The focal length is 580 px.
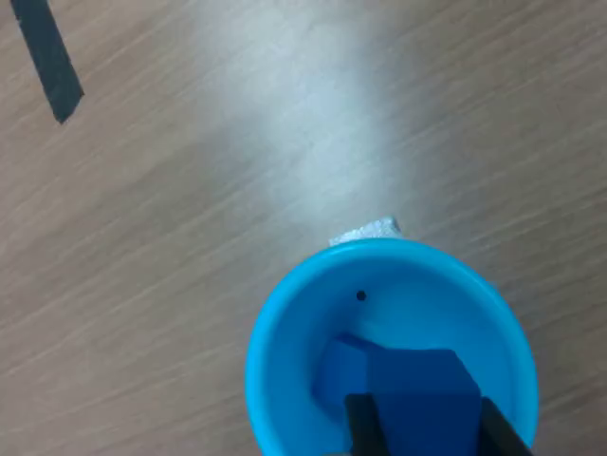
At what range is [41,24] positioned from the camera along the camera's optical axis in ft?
1.138

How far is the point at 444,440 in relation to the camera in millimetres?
135

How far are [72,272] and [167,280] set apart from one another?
6.1 cm

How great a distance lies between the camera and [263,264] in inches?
11.53

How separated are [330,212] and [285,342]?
8.1 cm

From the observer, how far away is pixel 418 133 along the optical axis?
10.67 inches

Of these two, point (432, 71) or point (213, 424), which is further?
point (213, 424)

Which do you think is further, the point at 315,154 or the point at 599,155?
the point at 315,154

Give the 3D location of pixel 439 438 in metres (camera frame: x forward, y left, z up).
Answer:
(0.135, -0.032, -0.048)

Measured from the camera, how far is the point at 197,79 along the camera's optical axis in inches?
12.23

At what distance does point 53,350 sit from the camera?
33.1 centimetres

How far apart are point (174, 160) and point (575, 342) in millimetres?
213

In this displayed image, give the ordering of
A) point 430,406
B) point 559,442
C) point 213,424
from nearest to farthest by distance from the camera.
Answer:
point 430,406 < point 559,442 < point 213,424

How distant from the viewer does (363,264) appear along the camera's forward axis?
0.701 ft

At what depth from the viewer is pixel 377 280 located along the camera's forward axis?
252 millimetres

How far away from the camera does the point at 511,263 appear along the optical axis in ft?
0.836

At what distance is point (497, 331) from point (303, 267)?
0.068m

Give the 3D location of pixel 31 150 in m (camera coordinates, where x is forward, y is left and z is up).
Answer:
(0.344, 0.159, 0.047)

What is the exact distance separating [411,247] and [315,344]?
0.075m

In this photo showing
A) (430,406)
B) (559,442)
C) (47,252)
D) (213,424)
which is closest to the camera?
(430,406)

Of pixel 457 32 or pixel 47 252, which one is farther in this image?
pixel 47 252

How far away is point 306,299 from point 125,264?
0.453 ft

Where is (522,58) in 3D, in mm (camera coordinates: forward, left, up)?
(258, -97, 76)
